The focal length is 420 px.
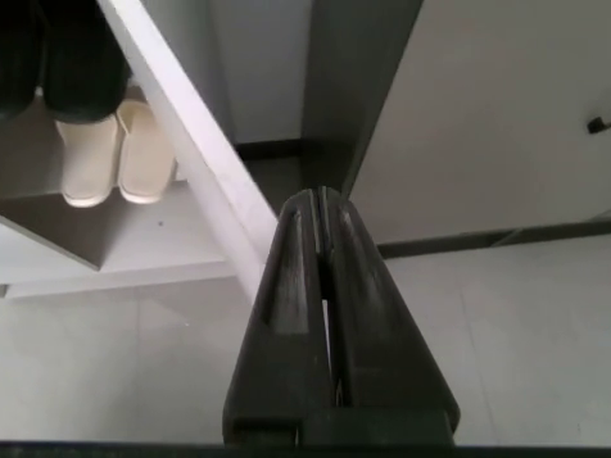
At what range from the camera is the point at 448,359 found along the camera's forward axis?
38.41 inches

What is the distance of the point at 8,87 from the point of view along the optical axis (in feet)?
1.29

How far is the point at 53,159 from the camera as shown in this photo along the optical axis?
2.123ft

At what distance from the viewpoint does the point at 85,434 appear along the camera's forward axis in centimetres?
87.7

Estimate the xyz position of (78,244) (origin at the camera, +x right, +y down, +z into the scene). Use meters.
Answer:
(-0.452, 0.031, 0.815)

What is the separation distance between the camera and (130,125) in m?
0.64

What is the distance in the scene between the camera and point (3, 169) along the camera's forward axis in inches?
24.83

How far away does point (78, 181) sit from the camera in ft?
2.00

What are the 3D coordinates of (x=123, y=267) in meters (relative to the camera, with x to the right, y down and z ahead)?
(-0.361, 0.076, 0.816)

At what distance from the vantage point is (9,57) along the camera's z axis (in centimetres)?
39.5
